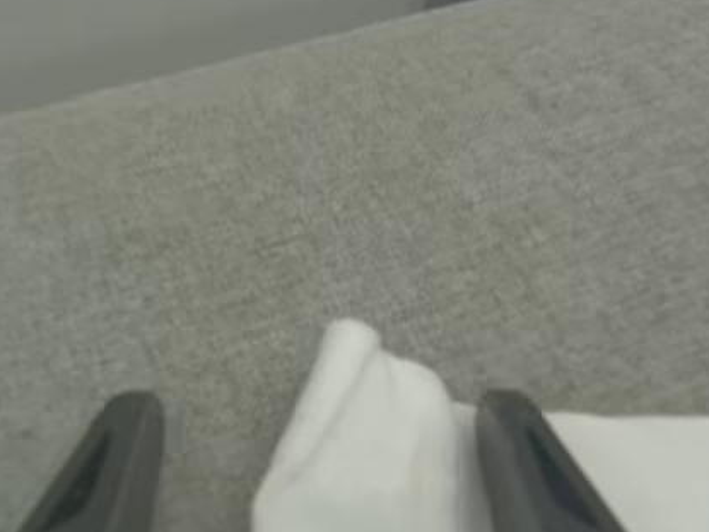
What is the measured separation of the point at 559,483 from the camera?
0.284 ft

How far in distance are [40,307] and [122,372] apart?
1.8 centimetres

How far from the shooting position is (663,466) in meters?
0.106

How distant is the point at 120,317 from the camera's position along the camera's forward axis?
0.122m

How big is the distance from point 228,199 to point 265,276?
0.056 ft

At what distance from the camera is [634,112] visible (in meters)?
0.147

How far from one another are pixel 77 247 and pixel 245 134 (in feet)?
0.112

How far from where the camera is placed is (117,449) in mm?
90

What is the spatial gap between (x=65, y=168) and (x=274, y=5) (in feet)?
1.082

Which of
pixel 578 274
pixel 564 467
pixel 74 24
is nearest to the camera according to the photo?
pixel 564 467

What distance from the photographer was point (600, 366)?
0.380 ft

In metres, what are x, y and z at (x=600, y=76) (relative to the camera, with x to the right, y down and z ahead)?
(0.043, -0.033, 0.152)

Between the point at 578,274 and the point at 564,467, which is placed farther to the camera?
the point at 578,274

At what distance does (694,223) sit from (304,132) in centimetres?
6.5

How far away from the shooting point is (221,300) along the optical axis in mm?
124

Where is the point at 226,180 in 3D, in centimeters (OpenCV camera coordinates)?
(-2.1, -1.4, 13.8)

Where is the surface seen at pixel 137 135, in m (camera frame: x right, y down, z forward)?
(-0.037, -0.022, 0.145)

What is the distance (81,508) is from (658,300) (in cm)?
8.5

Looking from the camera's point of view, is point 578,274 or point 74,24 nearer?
point 578,274

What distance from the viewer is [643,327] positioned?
0.393 ft

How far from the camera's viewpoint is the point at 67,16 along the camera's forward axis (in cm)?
40.3

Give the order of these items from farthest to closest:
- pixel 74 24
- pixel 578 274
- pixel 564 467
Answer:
1. pixel 74 24
2. pixel 578 274
3. pixel 564 467
